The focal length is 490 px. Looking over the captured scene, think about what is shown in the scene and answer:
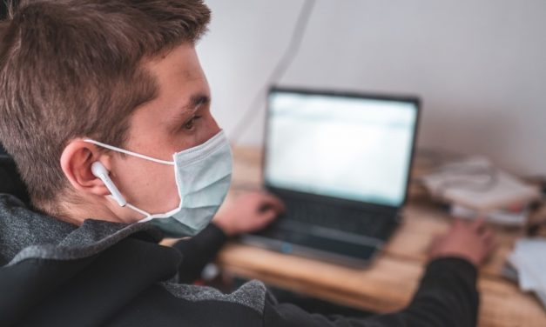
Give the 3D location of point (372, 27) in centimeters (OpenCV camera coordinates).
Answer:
(30, -41, 147)

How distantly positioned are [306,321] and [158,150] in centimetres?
33

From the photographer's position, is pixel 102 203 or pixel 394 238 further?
pixel 394 238

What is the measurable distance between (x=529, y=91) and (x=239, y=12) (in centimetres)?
93

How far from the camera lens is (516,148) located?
1.45 metres

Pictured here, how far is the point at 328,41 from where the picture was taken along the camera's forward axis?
1551mm

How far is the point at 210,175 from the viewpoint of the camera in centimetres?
84

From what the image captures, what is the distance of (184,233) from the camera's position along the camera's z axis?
2.86 ft

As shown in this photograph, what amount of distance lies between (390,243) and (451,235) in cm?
15

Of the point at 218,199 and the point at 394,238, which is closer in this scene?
the point at 218,199

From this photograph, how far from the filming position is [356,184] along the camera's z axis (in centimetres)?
133

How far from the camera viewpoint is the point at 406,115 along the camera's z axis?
1247mm

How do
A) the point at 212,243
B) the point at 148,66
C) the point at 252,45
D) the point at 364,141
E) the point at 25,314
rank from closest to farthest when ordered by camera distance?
1. the point at 25,314
2. the point at 148,66
3. the point at 212,243
4. the point at 364,141
5. the point at 252,45

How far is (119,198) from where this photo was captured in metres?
0.73

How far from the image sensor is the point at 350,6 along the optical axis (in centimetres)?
148

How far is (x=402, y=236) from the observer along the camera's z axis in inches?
47.7

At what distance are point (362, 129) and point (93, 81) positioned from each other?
0.81 meters

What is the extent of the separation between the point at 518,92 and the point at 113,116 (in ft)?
3.85

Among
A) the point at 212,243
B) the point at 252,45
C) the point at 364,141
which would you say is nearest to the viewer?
the point at 212,243

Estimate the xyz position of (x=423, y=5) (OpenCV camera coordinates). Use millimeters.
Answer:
(432, -453, 1400)

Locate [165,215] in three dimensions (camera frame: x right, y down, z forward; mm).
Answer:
(-176, 85, 803)

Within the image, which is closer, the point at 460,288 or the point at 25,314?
the point at 25,314

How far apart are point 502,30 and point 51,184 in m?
1.21
